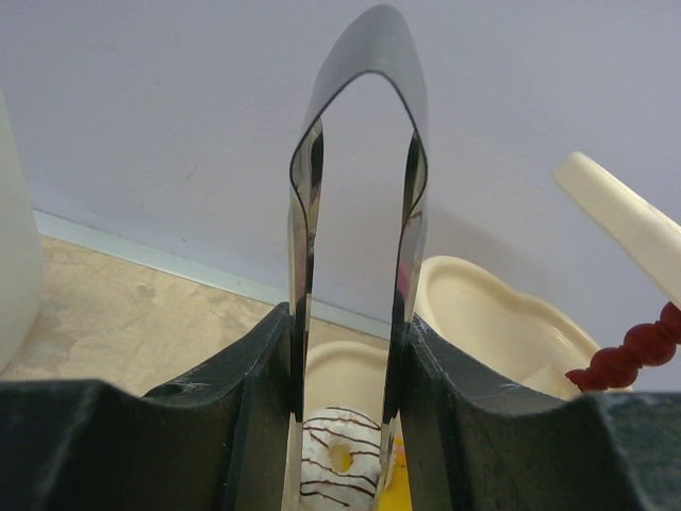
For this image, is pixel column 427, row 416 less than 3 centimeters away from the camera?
no

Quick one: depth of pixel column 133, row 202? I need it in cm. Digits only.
33.4

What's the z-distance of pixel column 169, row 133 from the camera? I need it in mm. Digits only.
298

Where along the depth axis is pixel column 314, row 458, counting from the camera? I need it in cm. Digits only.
14.0

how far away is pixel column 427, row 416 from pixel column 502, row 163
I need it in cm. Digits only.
30.0

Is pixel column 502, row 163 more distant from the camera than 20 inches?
no

